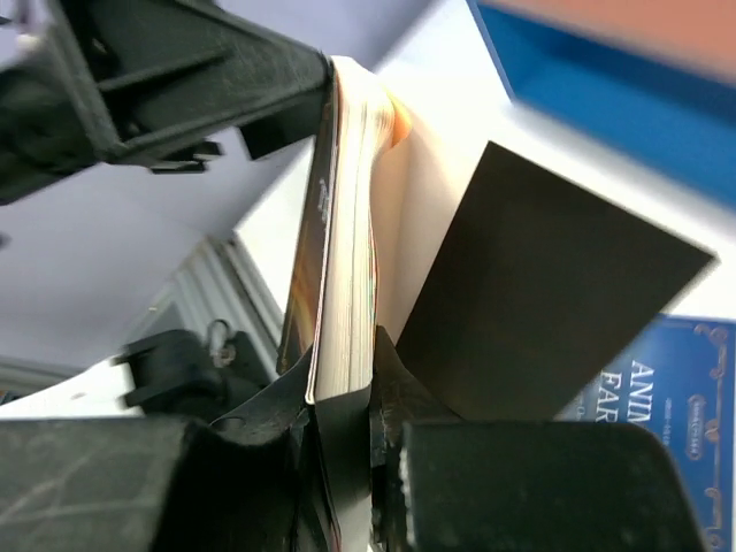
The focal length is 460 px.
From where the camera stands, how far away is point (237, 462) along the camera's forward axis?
0.038m

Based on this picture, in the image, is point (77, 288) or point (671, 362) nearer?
point (671, 362)

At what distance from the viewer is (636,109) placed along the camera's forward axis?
1.234 feet

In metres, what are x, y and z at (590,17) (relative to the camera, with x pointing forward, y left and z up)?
(0.275, -0.135, 0.161)

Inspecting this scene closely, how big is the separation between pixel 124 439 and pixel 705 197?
404 mm

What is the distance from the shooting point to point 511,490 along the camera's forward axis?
0.100 ft

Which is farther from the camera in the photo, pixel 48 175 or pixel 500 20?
pixel 500 20

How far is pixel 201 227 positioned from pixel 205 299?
104 mm

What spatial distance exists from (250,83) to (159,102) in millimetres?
37

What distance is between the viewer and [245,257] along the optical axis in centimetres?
61.8

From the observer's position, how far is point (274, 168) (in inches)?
25.12

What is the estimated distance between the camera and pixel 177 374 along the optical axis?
374 mm

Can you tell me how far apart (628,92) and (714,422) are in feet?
0.893

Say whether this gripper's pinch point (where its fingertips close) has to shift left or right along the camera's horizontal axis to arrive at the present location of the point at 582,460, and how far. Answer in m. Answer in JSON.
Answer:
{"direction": "right", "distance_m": 0.020}

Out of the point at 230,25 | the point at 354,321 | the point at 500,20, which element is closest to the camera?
the point at 354,321

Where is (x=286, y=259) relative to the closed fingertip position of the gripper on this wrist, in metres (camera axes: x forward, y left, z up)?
(0.416, 0.098, 0.044)

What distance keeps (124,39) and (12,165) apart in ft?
0.360

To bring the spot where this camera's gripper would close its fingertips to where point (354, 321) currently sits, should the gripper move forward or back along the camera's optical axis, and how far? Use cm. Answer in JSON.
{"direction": "back", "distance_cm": 4.1}

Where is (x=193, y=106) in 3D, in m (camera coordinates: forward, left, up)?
(0.172, 0.067, 0.066)

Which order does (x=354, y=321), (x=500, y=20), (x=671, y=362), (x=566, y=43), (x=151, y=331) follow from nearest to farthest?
(x=354, y=321)
(x=671, y=362)
(x=500, y=20)
(x=566, y=43)
(x=151, y=331)

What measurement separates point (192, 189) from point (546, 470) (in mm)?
635

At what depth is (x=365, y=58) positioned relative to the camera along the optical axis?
1.983 ft

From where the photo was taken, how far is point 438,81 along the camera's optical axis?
0.536 meters

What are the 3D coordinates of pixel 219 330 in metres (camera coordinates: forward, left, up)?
(0.577, 0.192, -0.065)

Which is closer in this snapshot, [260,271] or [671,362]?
[671,362]

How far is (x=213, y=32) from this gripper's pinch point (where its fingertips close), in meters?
0.123

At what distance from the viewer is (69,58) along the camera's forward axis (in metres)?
0.160
